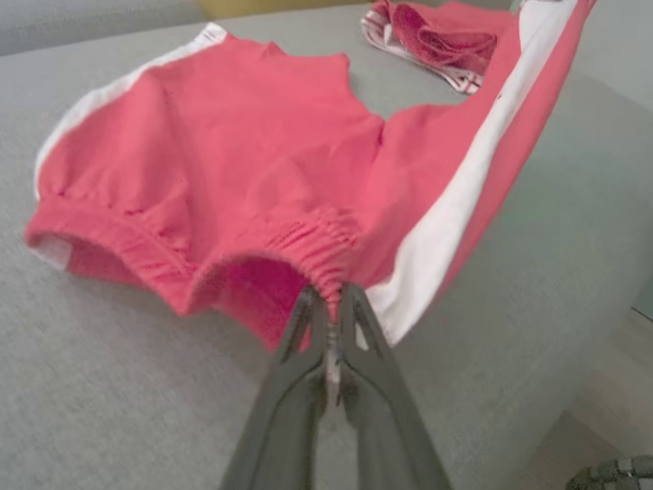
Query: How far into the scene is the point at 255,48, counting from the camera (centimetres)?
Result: It's about 38.6 centimetres away.
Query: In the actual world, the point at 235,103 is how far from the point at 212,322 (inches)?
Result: It's about 7.2 inches.
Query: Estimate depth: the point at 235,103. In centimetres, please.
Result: Approximately 31.6 centimetres.
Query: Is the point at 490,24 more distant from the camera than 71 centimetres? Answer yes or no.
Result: no
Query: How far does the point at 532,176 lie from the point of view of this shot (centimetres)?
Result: Maybe 34.8 centimetres.
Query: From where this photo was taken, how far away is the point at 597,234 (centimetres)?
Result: Maybe 33.1 centimetres.
